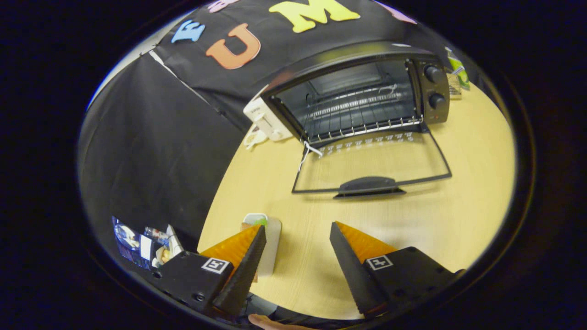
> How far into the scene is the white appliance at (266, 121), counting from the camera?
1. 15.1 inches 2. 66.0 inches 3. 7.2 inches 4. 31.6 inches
1
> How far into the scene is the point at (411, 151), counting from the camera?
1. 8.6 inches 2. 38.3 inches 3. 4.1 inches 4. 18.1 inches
1
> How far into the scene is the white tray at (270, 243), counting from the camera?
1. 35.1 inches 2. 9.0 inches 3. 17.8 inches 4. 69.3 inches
2
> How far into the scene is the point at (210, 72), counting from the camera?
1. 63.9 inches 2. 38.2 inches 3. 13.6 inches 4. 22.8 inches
4
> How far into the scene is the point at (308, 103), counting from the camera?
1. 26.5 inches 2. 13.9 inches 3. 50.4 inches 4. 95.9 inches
2
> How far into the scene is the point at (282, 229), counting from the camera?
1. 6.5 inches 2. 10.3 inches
2
